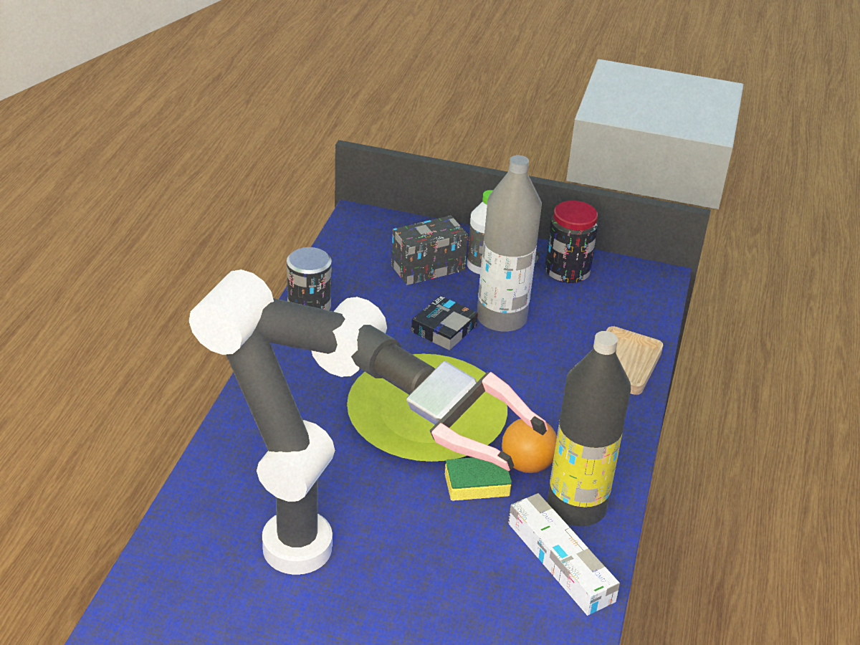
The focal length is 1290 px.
Question: please estimate depth for the spot at pixel [772, 411]
(in meters) Just the number.
Answer: 2.98

Question: What's the length of the vector from the bottle @ [509, 249] to the jar @ [571, 241] in meters? Just the number.
Answer: 0.20

Question: Tell me whether the jar @ [571, 241] is closer to the camera than the sponge @ [476, 479].
Answer: No.

Question: How much distance lies between the sponge @ [476, 479] and the spot at pixel [525, 287], point to point in meters? Just the number.
Answer: 0.41

Question: Okay, how far behind the bottle @ [509, 249] does the spot at pixel [414, 116] sit in meters? Just the number.
Answer: 1.91

